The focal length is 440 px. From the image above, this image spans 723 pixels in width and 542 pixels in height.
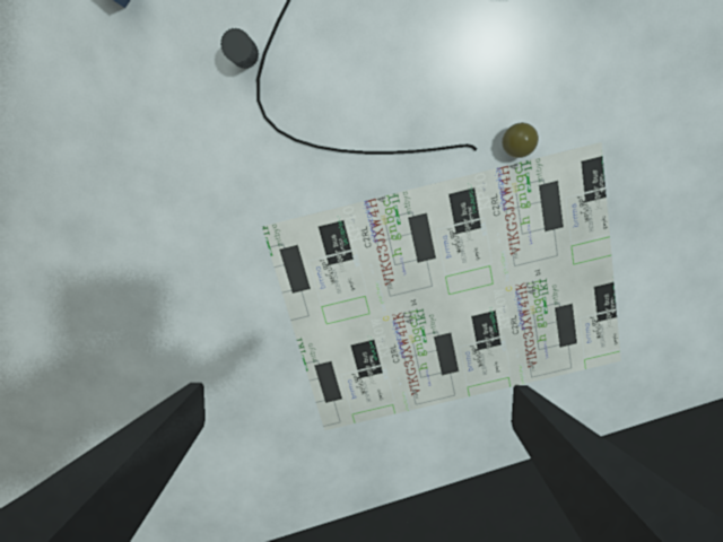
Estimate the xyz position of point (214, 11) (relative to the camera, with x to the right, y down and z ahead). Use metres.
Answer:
(-0.112, -0.197, 0.336)

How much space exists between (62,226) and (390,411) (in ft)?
1.106

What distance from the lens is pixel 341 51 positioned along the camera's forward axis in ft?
1.138

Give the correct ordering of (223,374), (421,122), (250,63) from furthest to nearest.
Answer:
(223,374) > (421,122) > (250,63)

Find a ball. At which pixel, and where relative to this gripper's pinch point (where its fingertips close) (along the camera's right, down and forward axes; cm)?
(520, 140), offset (12.4, -13.5, 23.1)

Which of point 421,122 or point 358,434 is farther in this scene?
point 358,434

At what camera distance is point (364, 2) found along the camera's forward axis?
33.8 cm

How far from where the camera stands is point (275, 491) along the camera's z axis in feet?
1.492

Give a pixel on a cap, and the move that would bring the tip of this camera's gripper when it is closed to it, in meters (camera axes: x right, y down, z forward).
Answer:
[240,47], offset (-0.087, -0.195, 0.205)

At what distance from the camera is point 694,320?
1.381 ft

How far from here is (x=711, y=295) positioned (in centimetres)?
41.5

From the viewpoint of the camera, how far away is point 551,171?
37.8 centimetres

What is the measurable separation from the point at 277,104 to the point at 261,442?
316 mm

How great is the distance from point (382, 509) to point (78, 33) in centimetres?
140.1

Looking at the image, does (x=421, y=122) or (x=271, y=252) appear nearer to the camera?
(x=421, y=122)

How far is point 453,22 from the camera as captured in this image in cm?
34.4

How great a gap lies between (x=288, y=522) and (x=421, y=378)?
0.700ft

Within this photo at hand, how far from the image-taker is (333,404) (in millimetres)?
430

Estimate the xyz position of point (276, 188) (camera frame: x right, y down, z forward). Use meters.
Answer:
(-0.072, -0.070, 0.373)
